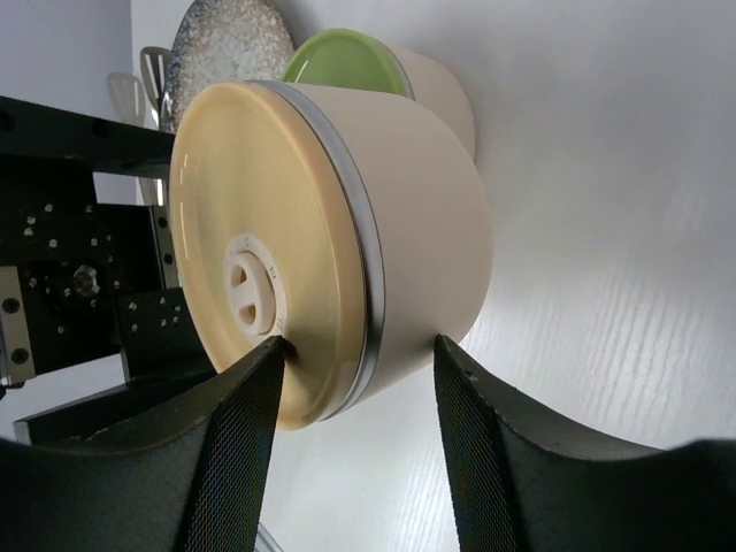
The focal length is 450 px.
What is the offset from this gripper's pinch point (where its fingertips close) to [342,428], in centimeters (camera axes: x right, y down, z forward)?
(-1.9, 11.0, 24.6)

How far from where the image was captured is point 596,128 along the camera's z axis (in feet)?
0.71

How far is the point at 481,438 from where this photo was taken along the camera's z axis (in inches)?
3.43

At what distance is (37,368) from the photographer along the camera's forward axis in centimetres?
18.7

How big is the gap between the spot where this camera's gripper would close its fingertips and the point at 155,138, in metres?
0.13

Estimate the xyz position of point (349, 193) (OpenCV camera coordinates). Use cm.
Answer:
(-0.5, -2.3, 11.9)

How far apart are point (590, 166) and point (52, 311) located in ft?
0.85

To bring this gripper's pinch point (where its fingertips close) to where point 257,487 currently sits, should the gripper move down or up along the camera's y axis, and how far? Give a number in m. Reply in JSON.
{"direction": "down", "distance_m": 0.030}

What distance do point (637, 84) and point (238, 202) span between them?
0.18 meters

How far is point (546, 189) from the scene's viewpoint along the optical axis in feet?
0.78

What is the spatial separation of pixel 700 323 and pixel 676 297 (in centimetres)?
1.5

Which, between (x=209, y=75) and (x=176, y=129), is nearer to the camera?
(x=209, y=75)

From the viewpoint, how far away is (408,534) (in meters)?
0.35

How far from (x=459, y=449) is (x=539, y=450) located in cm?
4.7

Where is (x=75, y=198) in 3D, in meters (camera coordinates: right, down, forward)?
(-0.129, -0.036, 0.197)

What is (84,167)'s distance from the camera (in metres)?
0.19

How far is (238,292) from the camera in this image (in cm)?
16.3

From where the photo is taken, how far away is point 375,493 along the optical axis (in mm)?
375

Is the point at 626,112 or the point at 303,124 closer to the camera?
the point at 303,124

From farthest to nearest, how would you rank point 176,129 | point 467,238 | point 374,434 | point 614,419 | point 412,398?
point 176,129
point 374,434
point 412,398
point 614,419
point 467,238

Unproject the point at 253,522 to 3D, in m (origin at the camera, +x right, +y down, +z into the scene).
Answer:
(-0.027, 0.057, 0.105)

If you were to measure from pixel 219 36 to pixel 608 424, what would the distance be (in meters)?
0.46

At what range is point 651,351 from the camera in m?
0.21

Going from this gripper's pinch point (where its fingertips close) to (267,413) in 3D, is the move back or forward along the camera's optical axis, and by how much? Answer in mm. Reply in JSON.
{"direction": "back", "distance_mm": 32}

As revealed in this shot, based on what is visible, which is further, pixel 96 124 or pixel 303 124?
pixel 96 124

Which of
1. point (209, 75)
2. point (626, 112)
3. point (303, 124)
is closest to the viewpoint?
point (303, 124)

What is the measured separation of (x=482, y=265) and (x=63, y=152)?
0.17 meters
